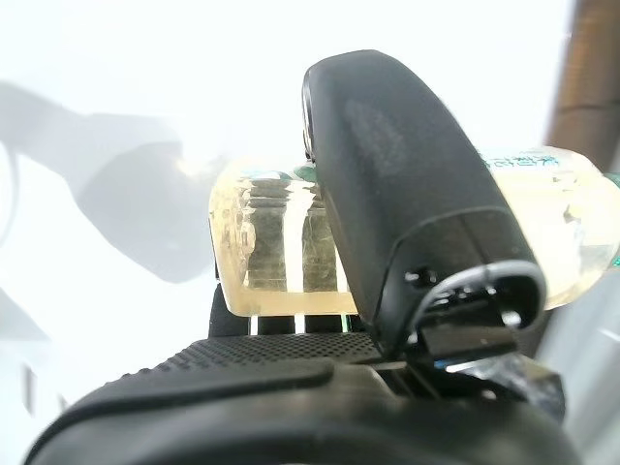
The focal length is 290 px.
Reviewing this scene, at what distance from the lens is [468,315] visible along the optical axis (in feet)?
0.162
